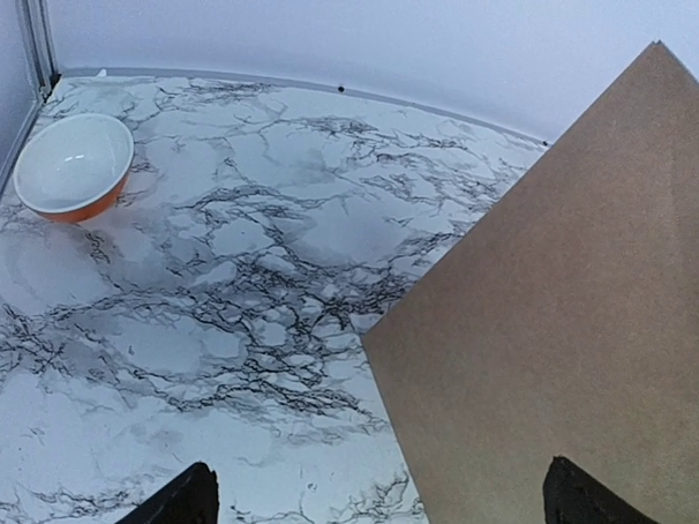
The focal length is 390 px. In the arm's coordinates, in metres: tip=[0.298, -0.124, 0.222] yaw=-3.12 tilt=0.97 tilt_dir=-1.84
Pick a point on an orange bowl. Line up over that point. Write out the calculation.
Orange bowl: at (70, 176)
Where the gripper would land: (276, 474)
Offset right in the image ~ -0.235 m
Offset up in the image ~ 0.229 m
Image right, in the arm's axes = (cos(yaw), sin(yaw)) = (cos(-3.12), sin(-3.12)) = (-1.000, -0.022)
Image up, in the arm's axes = (-sin(yaw), cos(yaw)) = (0.022, -1.000)
Move = offset right * image right + offset up * image up = -0.235 * (-1.000, -0.022) + 0.229 * (0.022, -1.000) = (0.240, -0.224) m
Goal = tip + move = (0.298, -0.124) + (0.240, -0.224) = (0.538, -0.348) m
Length of the move = sqrt(0.240**2 + (-0.224)**2) = 0.328 m
Lined up before the move (within 0.02 m)? 0.328 >= 0.02, so no
